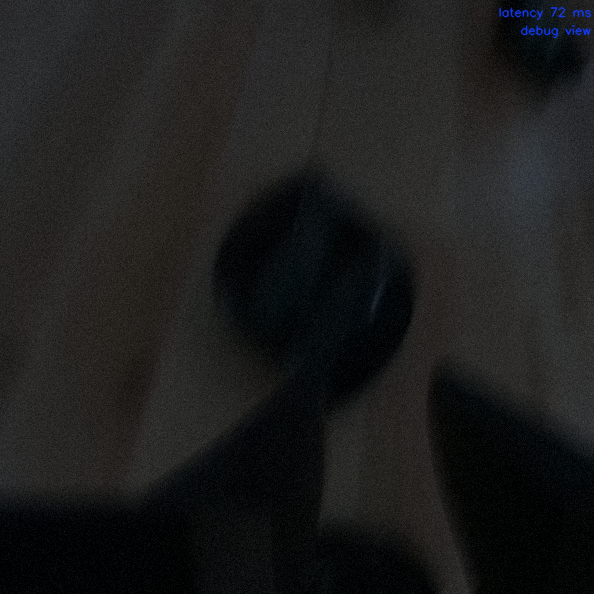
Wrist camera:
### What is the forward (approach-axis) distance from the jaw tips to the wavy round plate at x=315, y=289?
Something like 9.7 cm.

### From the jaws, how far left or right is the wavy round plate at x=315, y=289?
1.7 cm to the left.

